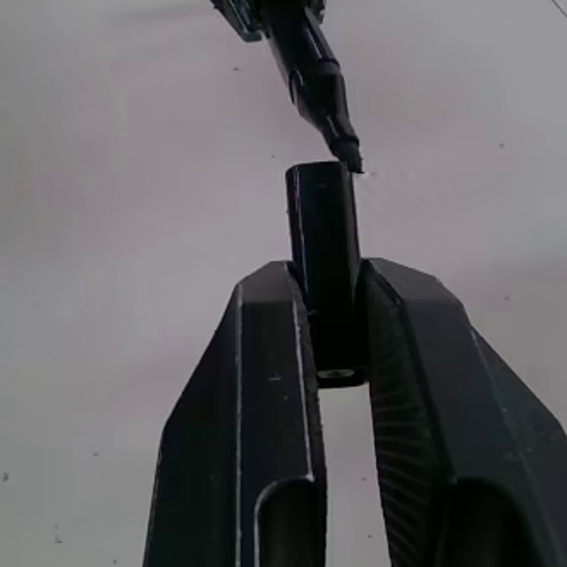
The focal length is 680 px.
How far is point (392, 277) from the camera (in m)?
0.087
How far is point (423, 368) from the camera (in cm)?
6.8
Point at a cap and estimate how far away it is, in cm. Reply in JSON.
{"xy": [323, 227], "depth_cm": 10.2}
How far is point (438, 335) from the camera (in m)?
0.072
